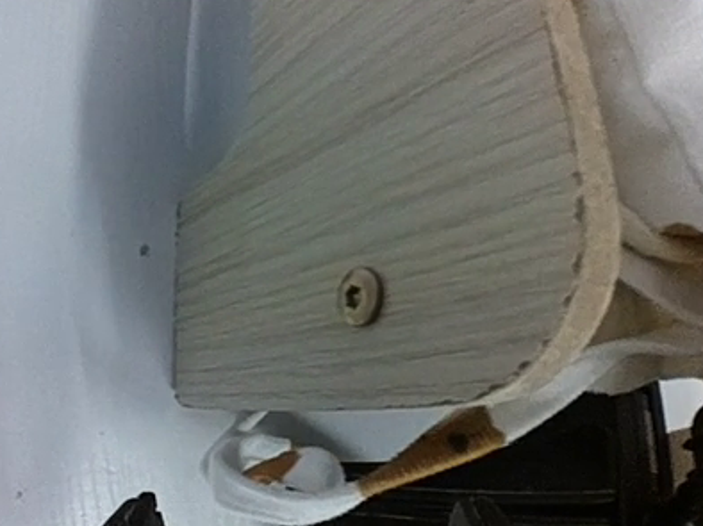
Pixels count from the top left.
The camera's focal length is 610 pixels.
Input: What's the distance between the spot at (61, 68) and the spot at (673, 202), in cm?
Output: The vector from the spot at (61, 68) to the spot at (673, 202) has a length of 19.2cm.
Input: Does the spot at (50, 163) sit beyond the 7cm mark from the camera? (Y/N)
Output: Y
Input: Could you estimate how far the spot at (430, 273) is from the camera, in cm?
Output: Looking through the camera, the spot at (430, 273) is about 11.0cm away.
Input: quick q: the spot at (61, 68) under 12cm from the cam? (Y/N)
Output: N
